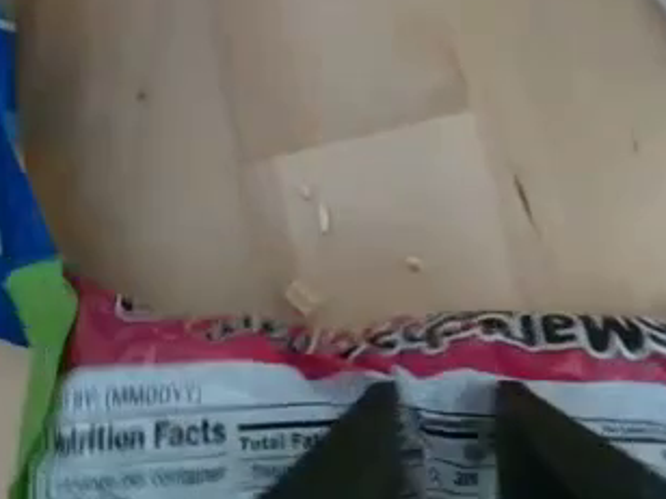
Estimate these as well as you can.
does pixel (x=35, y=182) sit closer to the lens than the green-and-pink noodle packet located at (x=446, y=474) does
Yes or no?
No.
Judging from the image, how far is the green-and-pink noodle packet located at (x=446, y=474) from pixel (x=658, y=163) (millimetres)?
It's about 65 mm.
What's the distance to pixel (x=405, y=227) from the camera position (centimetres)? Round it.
12 cm.
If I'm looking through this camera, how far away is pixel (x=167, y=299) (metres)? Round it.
Roughly 0.12 m.
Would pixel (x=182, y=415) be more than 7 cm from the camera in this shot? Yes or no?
Yes.
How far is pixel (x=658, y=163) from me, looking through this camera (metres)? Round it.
Its depth is about 0.12 m.
